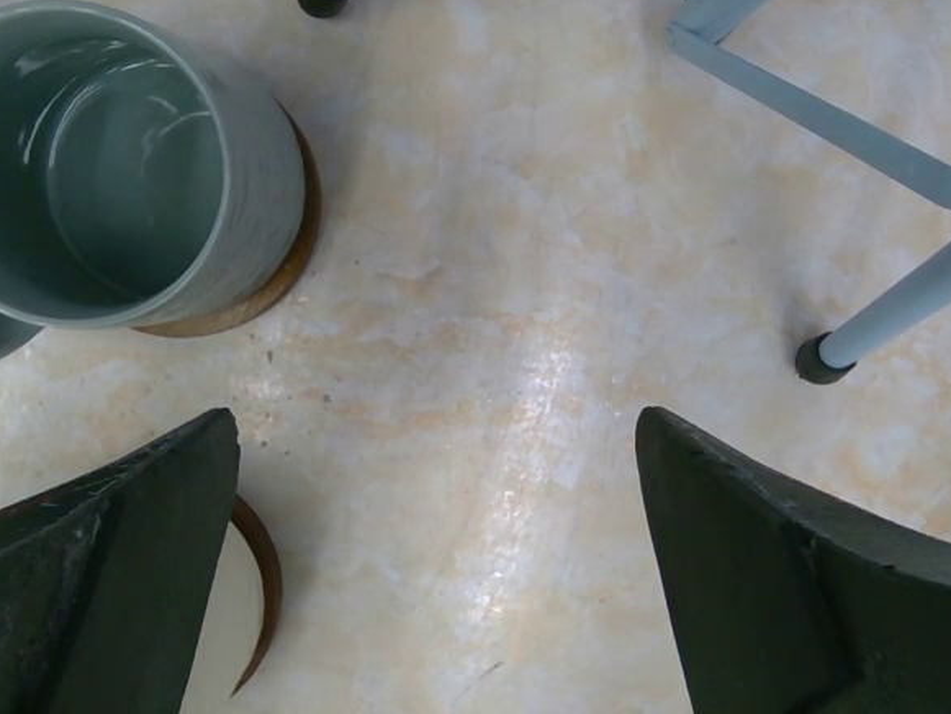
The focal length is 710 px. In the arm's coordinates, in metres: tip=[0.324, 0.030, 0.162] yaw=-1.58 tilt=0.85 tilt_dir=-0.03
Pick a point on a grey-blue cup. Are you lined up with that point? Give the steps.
Grey-blue cup: pixel (100, 153)
Going straight down, the gripper lands at: (431, 367)
Gap right in the picture ≈ -0.127 m
Gap up in the picture ≈ 0.083 m
Picture right, in the arm's axes = (cos(yaw), sin(yaw)) = (cos(-1.58), sin(-1.58)) = (-0.009, -1.000)
Picture up, in the arm's axes = (-sin(yaw), cos(yaw)) = (1.000, -0.009)
Move = gap right × picture right + gap up × picture up = -0.127 × (-0.009, -1.000) + 0.083 × (1.000, -0.009) = (0.084, 0.126) m
Goal = tip + move = (0.324, 0.030) + (0.084, 0.126) = (0.408, 0.156) m
Length of the move = √(0.084² + 0.126²) = 0.151 m
Lined up (within 0.02 m)? 0.151 ≥ 0.02, so no
